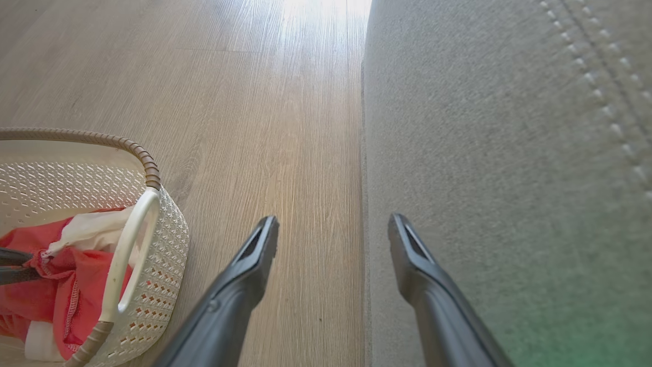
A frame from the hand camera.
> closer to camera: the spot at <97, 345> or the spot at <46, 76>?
the spot at <97, 345>
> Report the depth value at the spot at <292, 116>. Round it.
49 centimeters
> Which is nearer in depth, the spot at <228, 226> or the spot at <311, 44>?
the spot at <228, 226>
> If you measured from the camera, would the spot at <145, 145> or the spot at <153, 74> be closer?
the spot at <145, 145>
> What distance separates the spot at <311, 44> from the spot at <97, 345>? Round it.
58 centimeters
